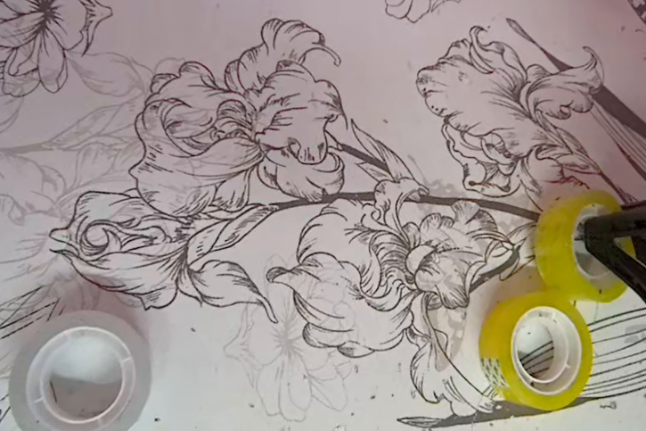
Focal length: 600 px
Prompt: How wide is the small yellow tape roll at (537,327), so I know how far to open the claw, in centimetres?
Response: Probably around 5.1 centimetres.

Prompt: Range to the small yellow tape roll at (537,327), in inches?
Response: 11.2 inches.

